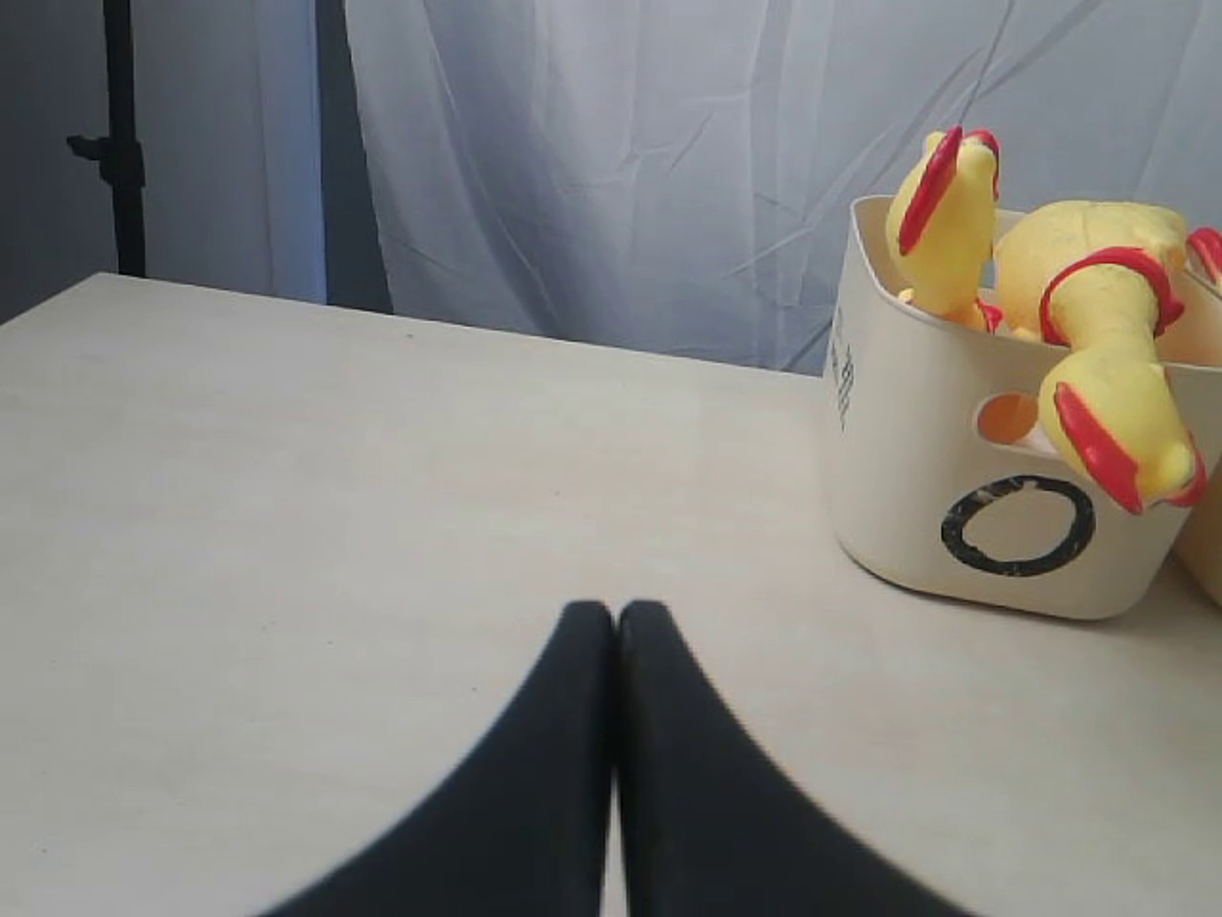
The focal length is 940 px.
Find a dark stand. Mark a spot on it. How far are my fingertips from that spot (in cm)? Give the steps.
Where the fingertips would meet: at (621, 666), depth ≈ 12.0 cm
Dark stand: at (125, 136), depth ≈ 76.0 cm
Ahead = object depth − fingertip depth = 76.0 − 12.0 = 64.0 cm
Right of the fingertips ≈ -38.8 cm
Down from the fingertips ≈ -25.6 cm
Distance = √(ahead² + right² + down²) = √(64.0² + (-38.8)² + (-25.6)²) = 79.1 cm
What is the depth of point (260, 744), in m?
0.35
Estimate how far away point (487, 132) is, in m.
0.85
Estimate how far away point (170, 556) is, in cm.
43.2
